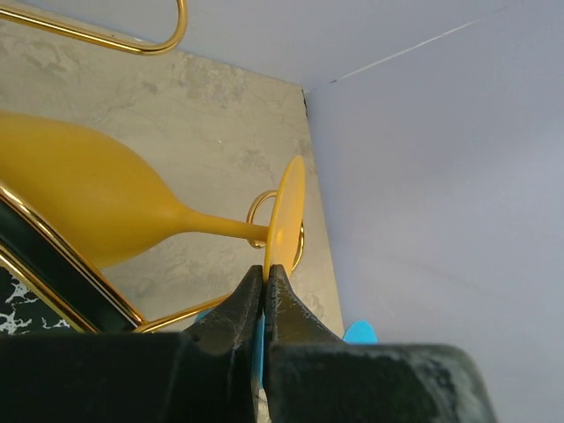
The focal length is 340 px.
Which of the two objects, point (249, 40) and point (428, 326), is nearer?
point (249, 40)

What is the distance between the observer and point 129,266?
0.431 metres

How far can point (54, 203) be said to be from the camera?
0.131m

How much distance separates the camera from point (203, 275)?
0.518m

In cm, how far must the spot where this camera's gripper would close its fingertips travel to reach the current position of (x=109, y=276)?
33.6

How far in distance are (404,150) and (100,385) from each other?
2.501 ft

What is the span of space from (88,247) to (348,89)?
754 mm

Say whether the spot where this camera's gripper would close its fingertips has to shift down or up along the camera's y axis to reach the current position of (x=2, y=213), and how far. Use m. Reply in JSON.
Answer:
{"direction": "up", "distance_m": 0.025}

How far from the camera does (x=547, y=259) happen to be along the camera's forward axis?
0.593m

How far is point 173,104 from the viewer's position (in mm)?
515

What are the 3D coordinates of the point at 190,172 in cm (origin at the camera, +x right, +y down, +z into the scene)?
(-14.7, -6.5, 52.5)

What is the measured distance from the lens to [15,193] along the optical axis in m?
0.118

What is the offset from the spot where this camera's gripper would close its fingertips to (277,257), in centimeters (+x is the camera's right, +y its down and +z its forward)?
(0.4, -0.6, 0.3)

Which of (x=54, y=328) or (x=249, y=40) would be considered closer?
(x=54, y=328)

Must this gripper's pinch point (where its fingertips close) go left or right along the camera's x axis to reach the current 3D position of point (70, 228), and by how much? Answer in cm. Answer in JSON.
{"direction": "left", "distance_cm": 7.7}

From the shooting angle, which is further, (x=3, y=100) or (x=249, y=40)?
(x=249, y=40)

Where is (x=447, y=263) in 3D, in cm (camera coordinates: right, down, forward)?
(32.7, 10.0, 69.3)

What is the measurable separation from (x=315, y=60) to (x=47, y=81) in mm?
476

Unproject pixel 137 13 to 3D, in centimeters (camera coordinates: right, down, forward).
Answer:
(-19.4, -26.2, 44.2)

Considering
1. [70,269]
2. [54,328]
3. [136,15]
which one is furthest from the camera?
[136,15]

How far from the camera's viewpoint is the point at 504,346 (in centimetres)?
64.3

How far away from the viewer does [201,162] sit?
544mm

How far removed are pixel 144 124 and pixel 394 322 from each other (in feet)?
2.121

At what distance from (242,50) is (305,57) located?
0.138 meters

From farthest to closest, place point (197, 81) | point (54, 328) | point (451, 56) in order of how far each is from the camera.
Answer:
point (451, 56), point (197, 81), point (54, 328)

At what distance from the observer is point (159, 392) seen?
30 millimetres

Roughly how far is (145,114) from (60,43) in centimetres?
12.1
